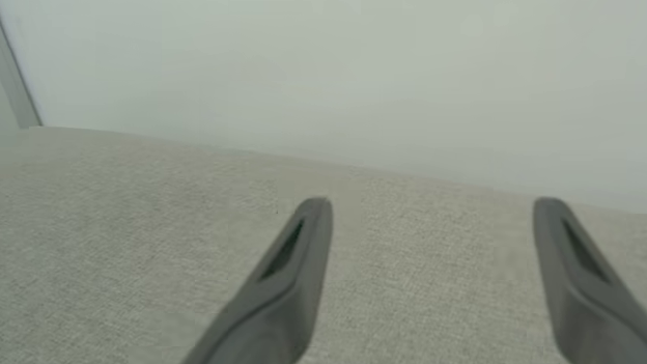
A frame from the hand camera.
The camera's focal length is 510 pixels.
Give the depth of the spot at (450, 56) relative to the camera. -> Close to 50.6 cm.
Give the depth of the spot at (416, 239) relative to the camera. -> Close to 30.8 cm.
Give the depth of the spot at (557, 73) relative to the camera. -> Close to 45.4 cm.
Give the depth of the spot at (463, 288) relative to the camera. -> Close to 25.8 cm.
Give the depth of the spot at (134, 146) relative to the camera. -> Close to 52.2 cm.
